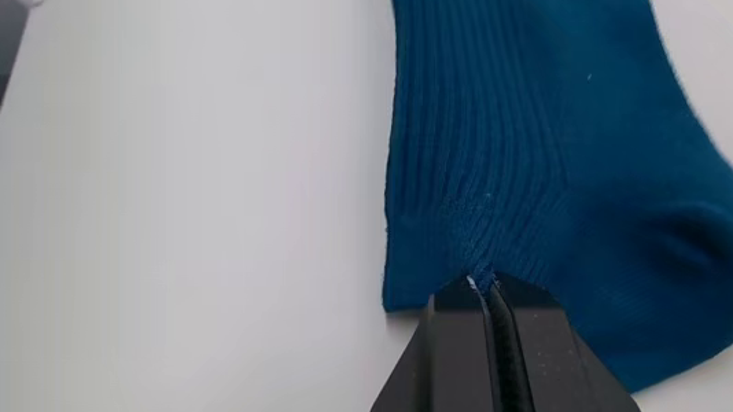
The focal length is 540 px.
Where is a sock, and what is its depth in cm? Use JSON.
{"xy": [553, 162], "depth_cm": 11.6}
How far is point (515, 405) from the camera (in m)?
0.065
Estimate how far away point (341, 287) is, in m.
0.113
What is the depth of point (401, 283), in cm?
11.0
